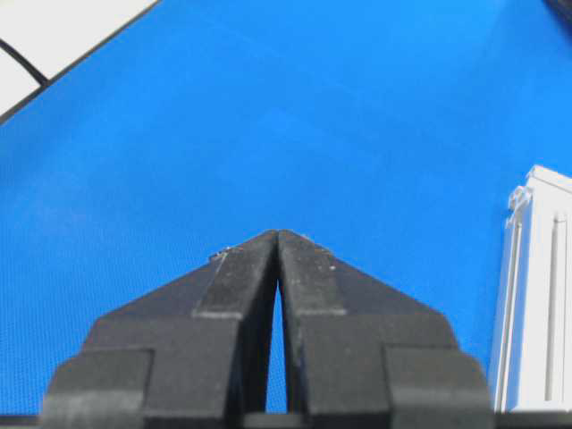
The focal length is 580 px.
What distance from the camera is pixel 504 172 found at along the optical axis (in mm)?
353

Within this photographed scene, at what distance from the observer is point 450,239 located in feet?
1.011

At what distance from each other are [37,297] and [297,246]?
6.06 inches

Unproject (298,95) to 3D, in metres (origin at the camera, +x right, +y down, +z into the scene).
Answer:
(0.010, -0.080, 0.364)

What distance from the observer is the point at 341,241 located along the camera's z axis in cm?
29.4

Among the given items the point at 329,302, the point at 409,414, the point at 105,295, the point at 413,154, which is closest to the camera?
the point at 409,414

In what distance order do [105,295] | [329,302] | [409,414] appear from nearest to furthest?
1. [409,414]
2. [329,302]
3. [105,295]

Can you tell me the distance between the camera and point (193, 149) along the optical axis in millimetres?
316

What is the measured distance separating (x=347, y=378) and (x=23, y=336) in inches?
7.56

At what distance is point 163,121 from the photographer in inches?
12.84

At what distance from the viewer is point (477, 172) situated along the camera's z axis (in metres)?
0.348

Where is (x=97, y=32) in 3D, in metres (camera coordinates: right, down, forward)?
(-0.118, -0.122, 0.372)

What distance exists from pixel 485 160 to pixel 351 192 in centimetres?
9.9

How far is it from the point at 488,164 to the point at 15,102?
277 mm

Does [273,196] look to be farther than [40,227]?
Yes

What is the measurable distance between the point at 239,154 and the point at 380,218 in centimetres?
8.5

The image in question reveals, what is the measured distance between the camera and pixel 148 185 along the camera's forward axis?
294 mm

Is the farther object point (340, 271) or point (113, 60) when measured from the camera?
point (113, 60)

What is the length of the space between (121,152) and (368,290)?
0.230 metres

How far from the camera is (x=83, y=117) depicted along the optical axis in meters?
0.318

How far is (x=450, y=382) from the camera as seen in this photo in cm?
7.8

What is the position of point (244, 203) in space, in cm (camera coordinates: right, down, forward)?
(-1.9, -1.0, 29.7)

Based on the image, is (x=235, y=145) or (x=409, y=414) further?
(x=235, y=145)
